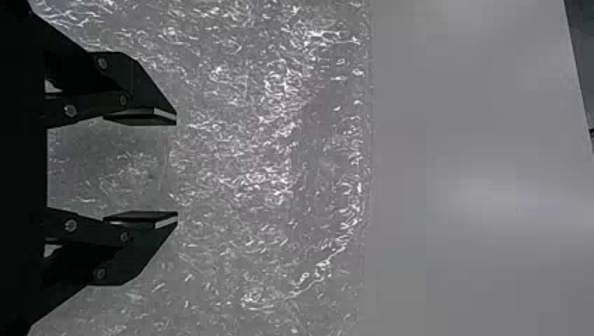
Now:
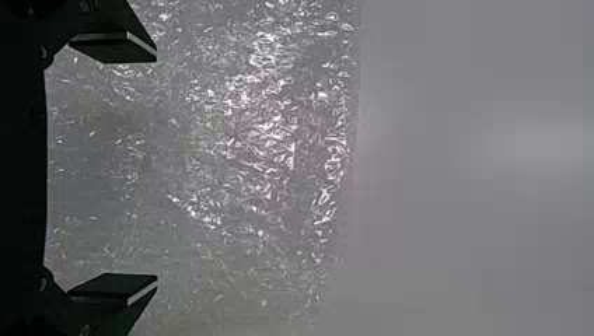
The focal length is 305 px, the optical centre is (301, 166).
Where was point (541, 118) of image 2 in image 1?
[518, 169]
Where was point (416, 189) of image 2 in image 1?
[416, 229]
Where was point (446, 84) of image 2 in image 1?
[440, 130]
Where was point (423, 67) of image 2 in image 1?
[420, 113]
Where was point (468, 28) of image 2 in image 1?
[456, 83]
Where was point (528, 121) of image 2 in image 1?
[508, 170]
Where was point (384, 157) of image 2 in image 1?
[387, 195]
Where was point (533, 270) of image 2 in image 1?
[521, 316]
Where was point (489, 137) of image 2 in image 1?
[477, 183]
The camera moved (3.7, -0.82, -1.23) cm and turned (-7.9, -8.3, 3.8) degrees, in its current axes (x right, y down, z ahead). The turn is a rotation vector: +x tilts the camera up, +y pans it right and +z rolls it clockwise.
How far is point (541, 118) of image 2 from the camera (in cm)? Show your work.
Same point in image 1: (518, 169)
Lens distortion: small
With the camera's turn undone = (518, 169) rotated by (7.9, 8.3, -3.8) degrees = (594, 106)
Disparity in x = 594 - 541 = 53 px
Pixels from centre = 594 - 301 = 293 px
Depth = (focal length * move right - pixels from centre * move ahead) / disparity = (305 * 3.7 - 293 * (-1.23)) / 53 = (1128.5 - (-360.39)) / 53 = 1488.89 / 53 = 28.1 cm
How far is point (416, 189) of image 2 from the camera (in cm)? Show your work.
Same point in image 1: (416, 229)
Lens distortion: small
With the camera's turn undone = (416, 229) rotated by (7.9, 8.3, -3.8) degrees = (470, 179)
Disparity in x = 470 - 416 = 54 px
Pixels from centre = 470 - 301 = 169 px
Depth = (focal length * move right - pixels from centre * move ahead) / disparity = (305 * 3.7 - 169 * (-1.23)) / 54 = (1128.5 - (-207.87)) / 54 = 1336.37 / 54 = 24.7 cm
